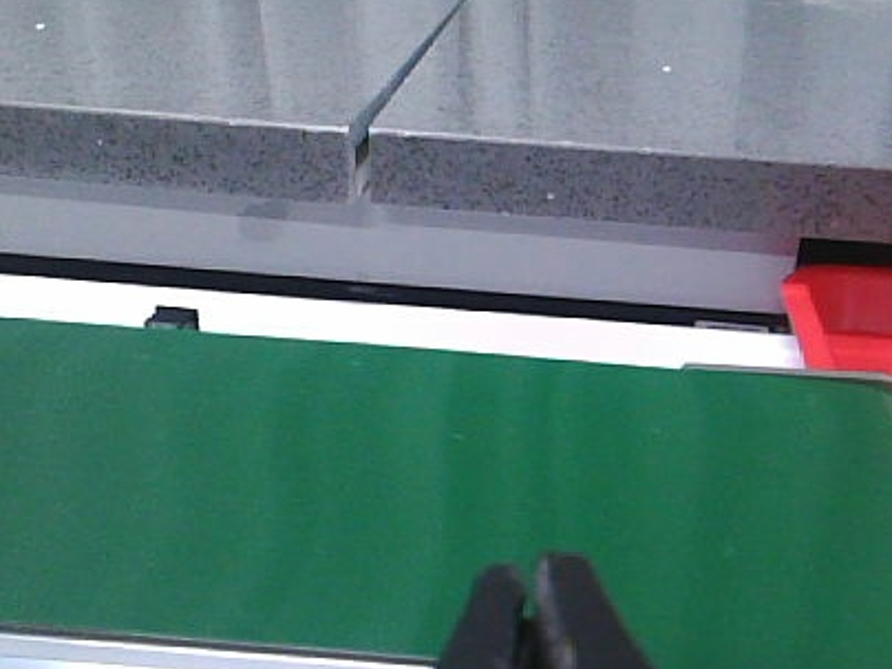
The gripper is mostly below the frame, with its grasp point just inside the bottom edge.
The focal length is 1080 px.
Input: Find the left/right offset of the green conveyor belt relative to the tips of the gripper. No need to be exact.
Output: Left 5 in
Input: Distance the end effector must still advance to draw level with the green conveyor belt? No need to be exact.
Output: 7 in
